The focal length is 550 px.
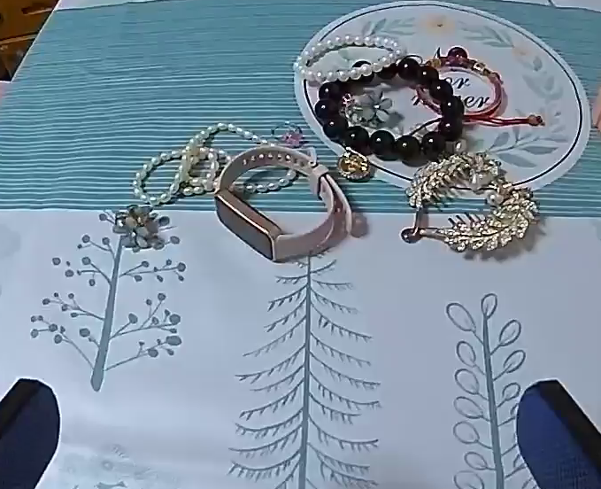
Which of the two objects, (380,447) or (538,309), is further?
(538,309)

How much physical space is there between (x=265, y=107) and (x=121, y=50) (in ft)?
0.455

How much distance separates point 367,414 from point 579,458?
0.501ft

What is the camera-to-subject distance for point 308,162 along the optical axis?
28.6 cm

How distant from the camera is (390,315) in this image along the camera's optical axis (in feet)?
0.833

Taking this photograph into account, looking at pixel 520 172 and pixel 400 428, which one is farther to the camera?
pixel 520 172

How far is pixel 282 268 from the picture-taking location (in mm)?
271

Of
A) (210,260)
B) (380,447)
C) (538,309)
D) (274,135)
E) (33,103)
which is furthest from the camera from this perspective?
(33,103)

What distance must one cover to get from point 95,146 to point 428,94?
218 mm

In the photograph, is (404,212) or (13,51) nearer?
(404,212)

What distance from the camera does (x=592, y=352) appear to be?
0.236 metres

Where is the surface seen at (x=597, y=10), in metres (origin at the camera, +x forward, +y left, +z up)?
(0.402, -0.267, 0.206)

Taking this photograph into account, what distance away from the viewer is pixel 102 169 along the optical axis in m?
0.316

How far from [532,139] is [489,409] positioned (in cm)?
17.6

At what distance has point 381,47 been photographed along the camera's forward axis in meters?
0.368

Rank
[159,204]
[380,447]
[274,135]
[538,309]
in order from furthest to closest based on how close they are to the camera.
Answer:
[274,135]
[159,204]
[538,309]
[380,447]

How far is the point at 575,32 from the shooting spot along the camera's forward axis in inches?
14.96

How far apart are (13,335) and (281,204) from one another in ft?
0.528

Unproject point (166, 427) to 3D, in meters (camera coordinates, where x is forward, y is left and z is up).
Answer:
(0.228, 0.059, -0.082)

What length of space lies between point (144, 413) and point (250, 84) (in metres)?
0.222

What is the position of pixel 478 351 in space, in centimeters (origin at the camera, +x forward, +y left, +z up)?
(24.1, -8.3, -5.0)

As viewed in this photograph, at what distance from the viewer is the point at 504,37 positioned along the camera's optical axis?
374 millimetres

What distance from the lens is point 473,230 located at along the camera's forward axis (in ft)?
0.872
